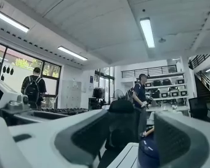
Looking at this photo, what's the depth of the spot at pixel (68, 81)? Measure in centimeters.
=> 434.4 centimeters.
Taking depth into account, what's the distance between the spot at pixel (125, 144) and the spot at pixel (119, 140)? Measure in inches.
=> 4.4 inches.
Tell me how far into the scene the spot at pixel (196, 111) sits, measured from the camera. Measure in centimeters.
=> 159.7 centimeters.
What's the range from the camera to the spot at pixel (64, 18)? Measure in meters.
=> 1.854 meters.
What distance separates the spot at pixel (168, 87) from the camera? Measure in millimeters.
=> 2721 millimeters.
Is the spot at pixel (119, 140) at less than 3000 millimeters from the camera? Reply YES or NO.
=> YES.
